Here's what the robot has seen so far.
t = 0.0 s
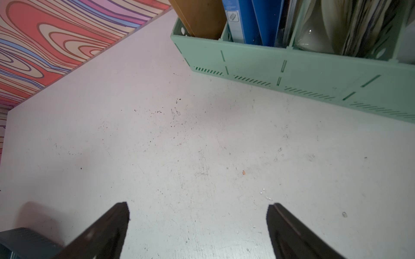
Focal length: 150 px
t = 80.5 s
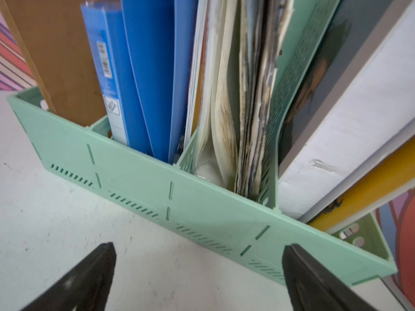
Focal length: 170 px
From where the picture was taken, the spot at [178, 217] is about 16.7cm away.
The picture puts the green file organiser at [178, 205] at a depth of 15.6cm.
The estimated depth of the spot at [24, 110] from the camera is 15.1cm.
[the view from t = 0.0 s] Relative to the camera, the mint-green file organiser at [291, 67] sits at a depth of 17.1cm.
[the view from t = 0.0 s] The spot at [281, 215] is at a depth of 8.6cm.
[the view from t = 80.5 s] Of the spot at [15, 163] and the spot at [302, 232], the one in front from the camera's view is the spot at [302, 232].
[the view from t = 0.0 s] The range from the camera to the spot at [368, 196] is 18.5cm.
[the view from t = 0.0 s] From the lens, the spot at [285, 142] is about 22.6cm away.
